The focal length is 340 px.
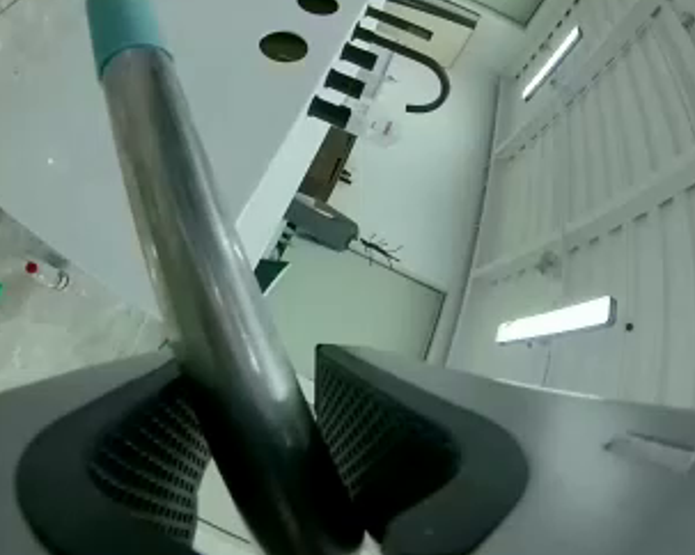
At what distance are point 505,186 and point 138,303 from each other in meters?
4.921

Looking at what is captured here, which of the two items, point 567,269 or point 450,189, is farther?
point 450,189

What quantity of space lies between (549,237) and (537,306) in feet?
2.073

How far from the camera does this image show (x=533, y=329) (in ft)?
8.787

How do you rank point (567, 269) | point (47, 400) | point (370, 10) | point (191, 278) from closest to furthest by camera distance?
point (47, 400), point (191, 278), point (370, 10), point (567, 269)

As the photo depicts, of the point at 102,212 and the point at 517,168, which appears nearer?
the point at 102,212

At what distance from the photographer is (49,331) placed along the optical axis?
1076 millimetres

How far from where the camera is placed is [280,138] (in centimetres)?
56.5

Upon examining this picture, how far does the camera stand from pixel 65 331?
120.1 cm

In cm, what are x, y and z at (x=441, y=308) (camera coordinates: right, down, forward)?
(113.0, 38.8, 433.6)

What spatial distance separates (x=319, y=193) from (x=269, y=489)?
3.860 metres

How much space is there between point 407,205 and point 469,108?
86.67 inches

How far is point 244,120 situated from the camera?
554 millimetres

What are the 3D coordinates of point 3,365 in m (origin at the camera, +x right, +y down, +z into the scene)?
(-1.140, 0.395, 0.867)

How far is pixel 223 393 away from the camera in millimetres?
93

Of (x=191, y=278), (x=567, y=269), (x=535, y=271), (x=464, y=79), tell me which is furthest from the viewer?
(x=464, y=79)

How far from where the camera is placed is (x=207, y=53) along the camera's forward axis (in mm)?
566

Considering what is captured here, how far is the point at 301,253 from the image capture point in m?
3.950

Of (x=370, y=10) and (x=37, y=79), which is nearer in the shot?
(x=37, y=79)

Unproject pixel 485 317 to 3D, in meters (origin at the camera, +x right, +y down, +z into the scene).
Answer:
(1.520, 0.475, 3.955)

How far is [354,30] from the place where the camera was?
717 millimetres

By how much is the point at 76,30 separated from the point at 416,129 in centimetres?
478.4

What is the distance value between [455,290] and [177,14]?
4266 mm
